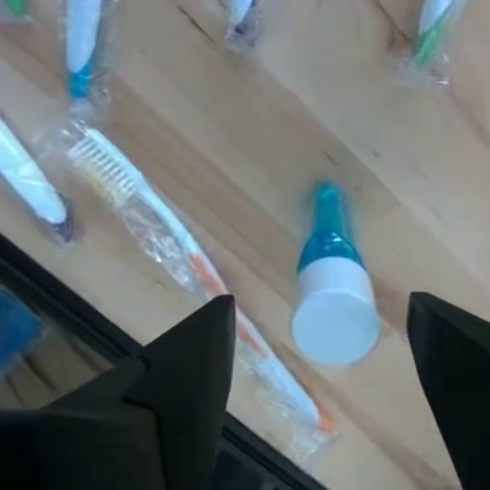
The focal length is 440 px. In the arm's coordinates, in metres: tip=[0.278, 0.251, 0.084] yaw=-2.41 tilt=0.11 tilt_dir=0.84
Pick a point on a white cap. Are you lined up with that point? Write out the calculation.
White cap: pixel (335, 321)
Spot straight below the gripper: (332, 312)
Gap right in the picture ≈ 0.001 m
Gap up in the picture ≈ -0.003 m
Picture right, in the arm's axes = (cos(yaw), sin(yaw)) = (cos(-2.41), sin(-2.41)) = (-0.744, -0.668)
Picture up, in the arm's axes = (-sin(yaw), cos(yaw)) = (0.668, -0.744)
Move = gap right · picture right + gap up · picture up = 0.001 · (-0.744, -0.668) + (-0.003) · (0.668, -0.744) = (-0.003, 0.002) m
Goal = tip + move = (0.278, 0.251) + (-0.003, 0.002) = (0.275, 0.253) m
Distance to move = √((-0.003)² + 0.002²) = 0.004 m
Lined up (within 0.02 m)? 0.004 < 0.02, so yes
